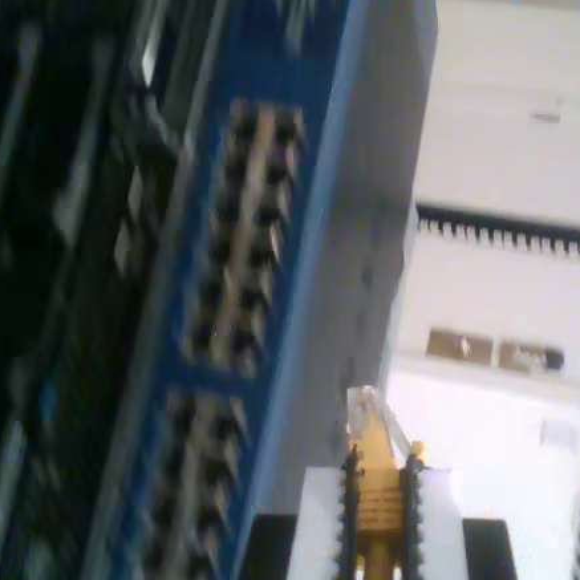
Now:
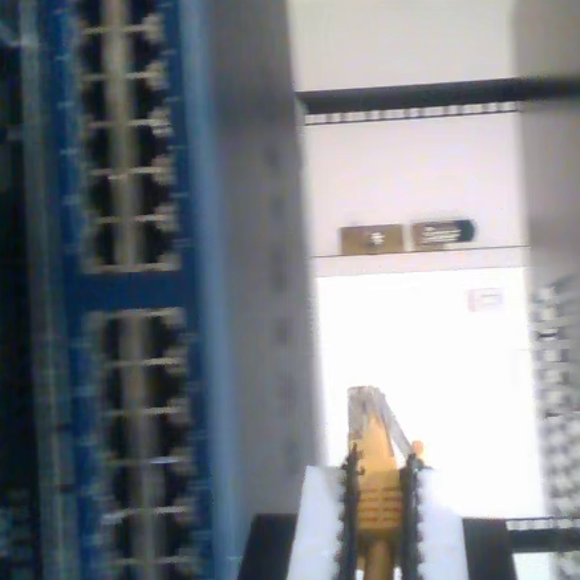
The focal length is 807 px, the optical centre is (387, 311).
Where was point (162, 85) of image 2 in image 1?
[287, 208]
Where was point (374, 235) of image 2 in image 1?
[464, 343]
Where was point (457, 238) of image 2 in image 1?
[543, 364]
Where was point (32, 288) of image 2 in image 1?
[133, 353]
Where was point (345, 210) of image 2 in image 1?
[440, 314]
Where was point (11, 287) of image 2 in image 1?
[117, 348]
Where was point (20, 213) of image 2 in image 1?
[142, 287]
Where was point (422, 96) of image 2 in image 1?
[532, 227]
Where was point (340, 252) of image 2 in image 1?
[427, 351]
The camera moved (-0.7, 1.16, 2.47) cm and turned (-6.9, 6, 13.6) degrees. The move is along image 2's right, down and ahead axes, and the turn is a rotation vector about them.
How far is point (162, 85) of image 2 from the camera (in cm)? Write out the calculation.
Same point in image 1: (287, 208)
Lens distortion: small
With the camera's turn undone = (287, 208) rotated by (6.9, -6, -13.6) degrees = (163, 143)
Shift in y = 143 - 85 = 58 px
Pixels from centre = 143 - 311 = -168 px
Depth = (focal length × move down - pixels from centre × move ahead) / shift = (807 × 1.16 - (-168) × 2.47) / 58 = (936.12 - (-414.96)) / 58 = 1351.08 / 58 = 23.3 cm
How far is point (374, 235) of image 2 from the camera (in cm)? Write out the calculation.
Same point in image 1: (464, 343)
Lens distortion: small
With the camera's turn undone = (464, 343) rotated by (6.9, -6, -13.6) degrees = (374, 238)
Shift in y = 238 - 235 = 3 px, too small to triangulate
Depth by eye ≈ 346.7 cm
